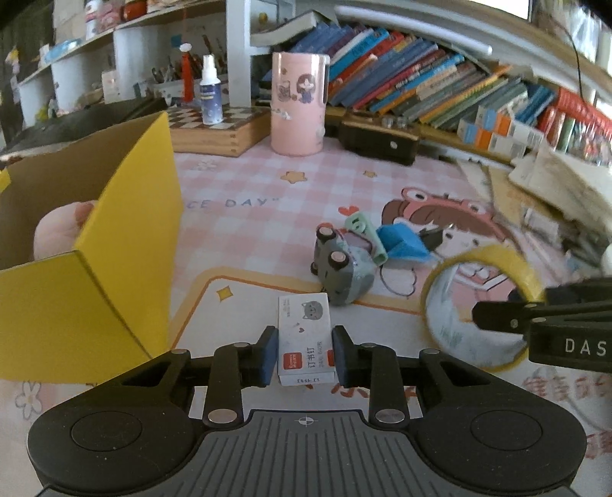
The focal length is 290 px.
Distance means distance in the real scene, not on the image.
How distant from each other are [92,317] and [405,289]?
226 mm

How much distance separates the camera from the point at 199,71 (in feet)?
1.93

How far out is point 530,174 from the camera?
386 mm

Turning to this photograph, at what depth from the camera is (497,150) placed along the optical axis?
1.434ft

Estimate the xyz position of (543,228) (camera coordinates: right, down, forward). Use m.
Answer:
(0.354, -0.052, 0.319)

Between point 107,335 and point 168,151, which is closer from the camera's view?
point 107,335

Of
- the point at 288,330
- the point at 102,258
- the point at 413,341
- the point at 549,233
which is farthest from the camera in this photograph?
the point at 549,233

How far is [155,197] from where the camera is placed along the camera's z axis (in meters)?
0.20

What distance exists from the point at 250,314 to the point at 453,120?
53.9 cm

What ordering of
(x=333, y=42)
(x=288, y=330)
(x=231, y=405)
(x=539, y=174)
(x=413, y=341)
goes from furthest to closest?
(x=333, y=42)
(x=539, y=174)
(x=413, y=341)
(x=288, y=330)
(x=231, y=405)

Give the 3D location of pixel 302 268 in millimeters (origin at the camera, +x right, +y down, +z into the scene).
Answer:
(-5, 4, 246)

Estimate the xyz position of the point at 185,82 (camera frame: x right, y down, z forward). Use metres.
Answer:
(-0.263, -0.388, 0.481)

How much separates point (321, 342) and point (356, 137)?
14.53 inches

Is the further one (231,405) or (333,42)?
(333,42)

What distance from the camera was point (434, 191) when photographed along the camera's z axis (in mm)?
368

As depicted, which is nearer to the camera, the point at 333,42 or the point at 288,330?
the point at 288,330

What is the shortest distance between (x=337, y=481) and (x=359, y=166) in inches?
16.20

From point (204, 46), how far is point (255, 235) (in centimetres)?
70.9

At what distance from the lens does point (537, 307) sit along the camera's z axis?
112 mm

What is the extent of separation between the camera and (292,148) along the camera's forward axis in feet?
1.33

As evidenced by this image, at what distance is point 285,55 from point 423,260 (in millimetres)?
320

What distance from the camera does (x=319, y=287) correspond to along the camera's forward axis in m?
0.23

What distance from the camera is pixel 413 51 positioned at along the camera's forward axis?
1.335 ft
